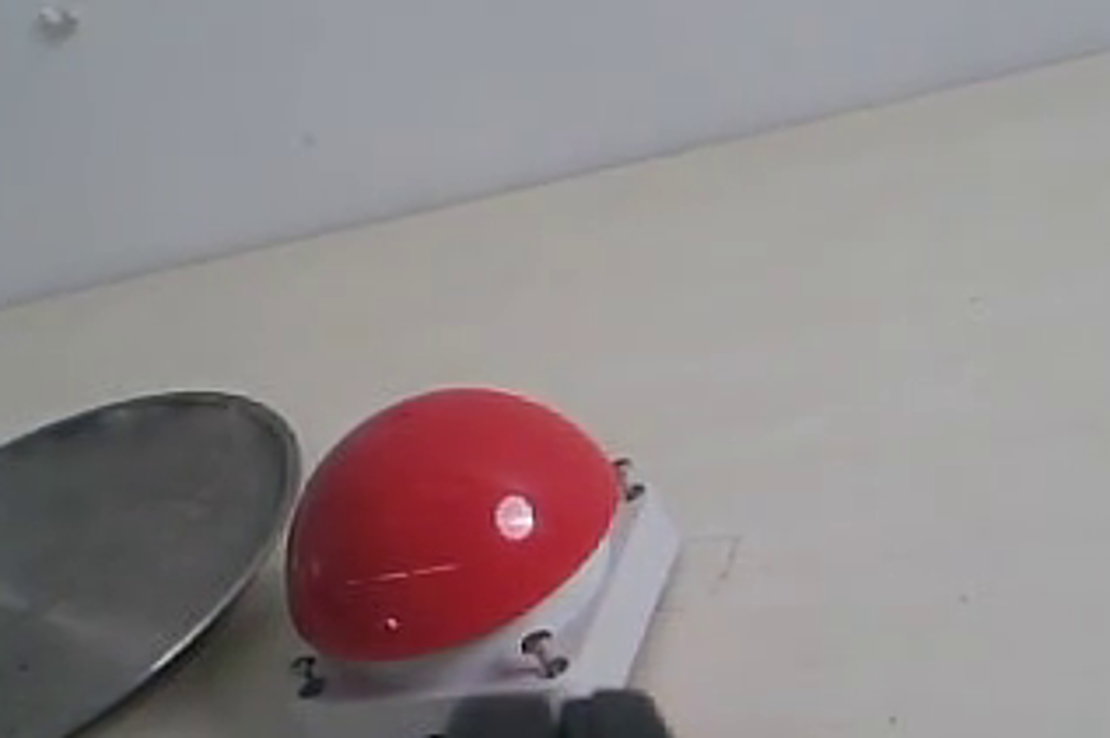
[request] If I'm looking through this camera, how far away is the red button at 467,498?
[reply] 42.7 cm
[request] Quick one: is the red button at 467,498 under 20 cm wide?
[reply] yes
